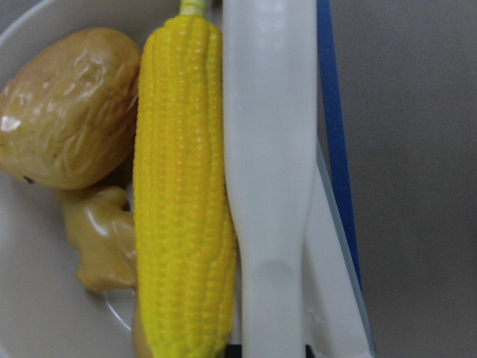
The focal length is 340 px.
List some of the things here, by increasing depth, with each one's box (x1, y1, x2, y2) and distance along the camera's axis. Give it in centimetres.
- yellow corn cob: [133, 0, 236, 358], 13.7 cm
- blue strip: [318, 0, 361, 286], 20.7 cm

